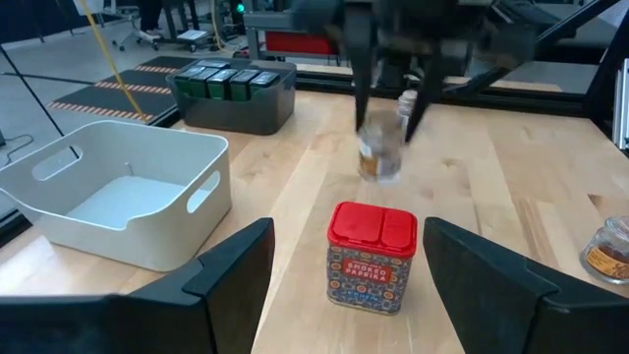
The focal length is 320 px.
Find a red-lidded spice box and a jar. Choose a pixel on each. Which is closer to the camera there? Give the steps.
Red-lidded spice box: pixel (371, 231), depth ≈ 23.7 cm
Jar: pixel (605, 251), depth ≈ 28.5 cm
Compare the depths: 23.7 < 28.5
Closer to the camera: red-lidded spice box
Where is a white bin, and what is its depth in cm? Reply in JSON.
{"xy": [132, 206], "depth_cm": 38.1}
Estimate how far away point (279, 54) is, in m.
2.441
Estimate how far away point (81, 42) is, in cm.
465.5
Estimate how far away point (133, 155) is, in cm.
40.6
